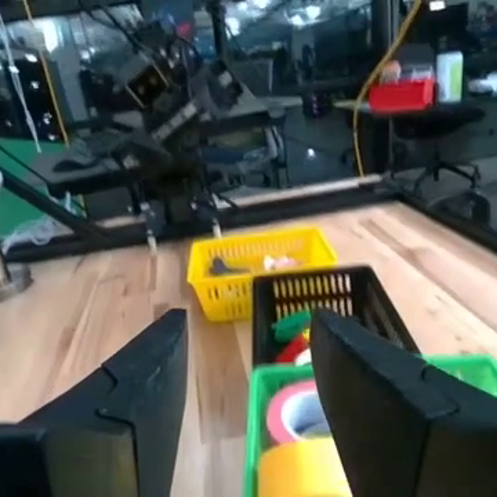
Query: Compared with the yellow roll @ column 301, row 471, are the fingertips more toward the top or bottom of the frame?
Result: Top
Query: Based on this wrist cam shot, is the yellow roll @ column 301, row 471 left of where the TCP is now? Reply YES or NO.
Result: NO
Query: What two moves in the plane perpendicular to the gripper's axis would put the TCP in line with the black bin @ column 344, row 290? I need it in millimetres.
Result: Right: 117 mm, down: 133 mm
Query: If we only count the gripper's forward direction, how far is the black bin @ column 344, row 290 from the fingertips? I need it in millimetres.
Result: 295 mm
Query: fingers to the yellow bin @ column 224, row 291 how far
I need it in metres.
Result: 0.342 m
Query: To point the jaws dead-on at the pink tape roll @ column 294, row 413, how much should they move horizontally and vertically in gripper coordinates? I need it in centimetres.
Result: Right: 3.9 cm, down: 13.1 cm
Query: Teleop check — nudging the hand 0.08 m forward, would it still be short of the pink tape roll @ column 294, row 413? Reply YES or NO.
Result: YES
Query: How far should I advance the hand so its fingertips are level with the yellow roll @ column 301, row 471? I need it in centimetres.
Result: 5.2 cm
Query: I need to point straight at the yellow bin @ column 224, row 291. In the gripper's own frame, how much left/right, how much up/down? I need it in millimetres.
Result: Right: 2 mm, down: 142 mm
